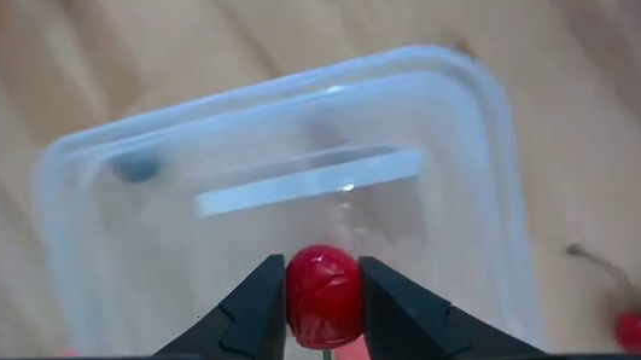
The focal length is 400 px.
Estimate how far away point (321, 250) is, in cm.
9.9
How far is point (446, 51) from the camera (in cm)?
16.7
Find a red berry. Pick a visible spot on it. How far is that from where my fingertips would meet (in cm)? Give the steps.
Where the fingertips would meet: pixel (332, 271), depth ≈ 10.9 cm
Red berry: pixel (324, 284), depth ≈ 9.3 cm
Ahead = object depth - fingertip depth = 9.3 - 10.9 = -1.6 cm
Right of the fingertips ≈ -0.3 cm
Down from the fingertips ≈ 0.0 cm
Total distance = √(ahead² + right² + down²) = √((-1.6)² + (-0.3)² + 0.0²) = 1.6 cm
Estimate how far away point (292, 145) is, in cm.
19.2
